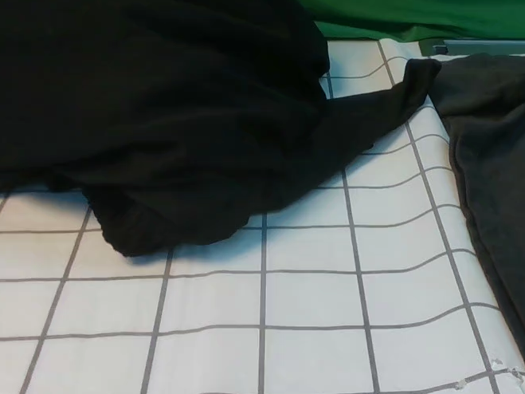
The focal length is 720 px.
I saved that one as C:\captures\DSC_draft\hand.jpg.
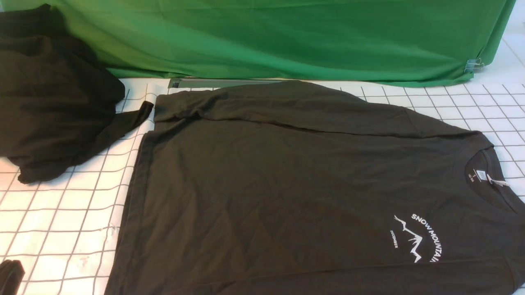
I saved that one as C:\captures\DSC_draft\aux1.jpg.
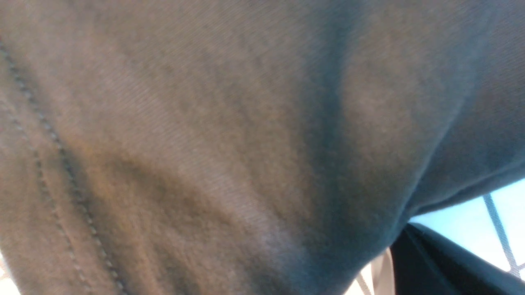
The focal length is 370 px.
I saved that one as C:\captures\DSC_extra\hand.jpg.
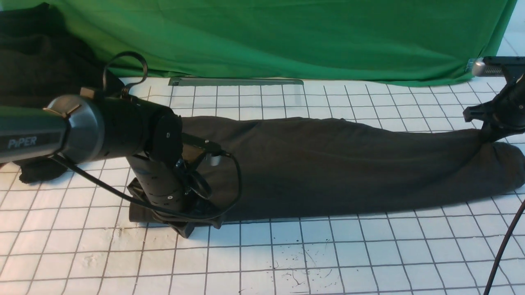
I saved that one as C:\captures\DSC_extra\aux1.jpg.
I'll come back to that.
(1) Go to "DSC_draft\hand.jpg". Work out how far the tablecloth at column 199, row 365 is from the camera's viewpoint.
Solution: In camera coordinates, the tablecloth at column 199, row 365 has a depth of 299 mm.
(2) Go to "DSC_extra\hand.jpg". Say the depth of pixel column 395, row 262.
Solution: Along the camera's viewing axis, pixel column 395, row 262 is 96 mm out.
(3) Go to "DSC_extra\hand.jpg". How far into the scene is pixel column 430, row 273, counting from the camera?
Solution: The distance between the lens and pixel column 430, row 273 is 88 mm.
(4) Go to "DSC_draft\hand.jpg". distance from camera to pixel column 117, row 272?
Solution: Along the camera's viewing axis, pixel column 117, row 272 is 353 mm out.
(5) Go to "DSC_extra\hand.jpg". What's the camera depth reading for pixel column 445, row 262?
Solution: The distance from the camera to pixel column 445, row 262 is 91 mm.
